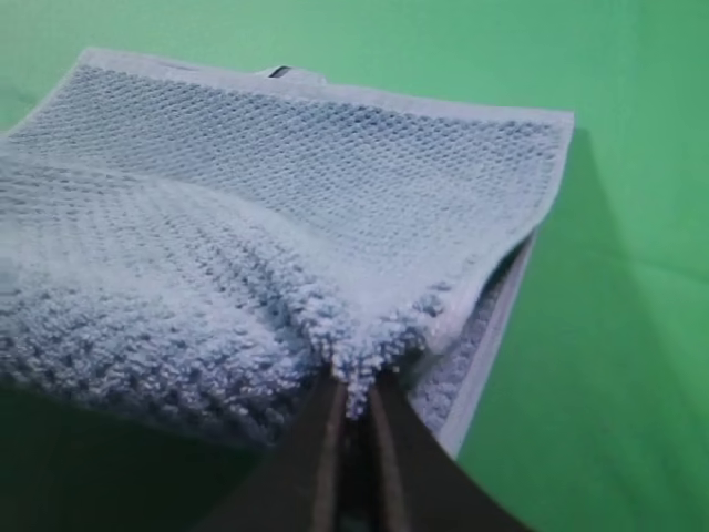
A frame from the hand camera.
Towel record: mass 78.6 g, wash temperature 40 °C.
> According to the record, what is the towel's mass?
78.6 g.
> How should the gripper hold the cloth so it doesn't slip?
Pinch a fold firmly.
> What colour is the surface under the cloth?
Green.
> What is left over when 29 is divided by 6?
The remainder is 5.
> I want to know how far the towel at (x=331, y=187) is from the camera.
0.355 meters
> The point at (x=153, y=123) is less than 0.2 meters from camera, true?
No
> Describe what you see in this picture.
A gripper is pinching and lifting part of a textured, folded cloth that lies on a plain surface.
